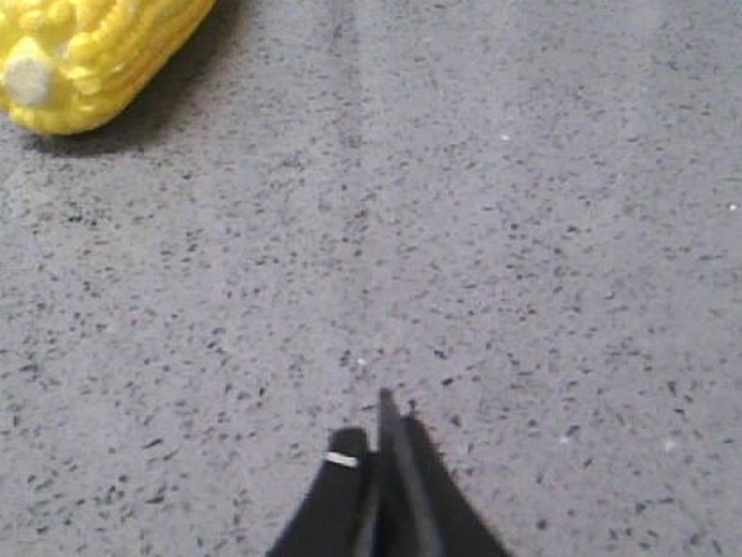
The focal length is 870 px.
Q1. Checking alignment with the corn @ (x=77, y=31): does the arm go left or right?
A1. Confirmed: left.

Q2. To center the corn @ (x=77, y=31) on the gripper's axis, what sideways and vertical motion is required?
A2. The gripper should go 8.7 cm to the left and 4.1 cm up.

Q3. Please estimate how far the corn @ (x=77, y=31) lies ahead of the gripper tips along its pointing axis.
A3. Around 16.1 cm to go.

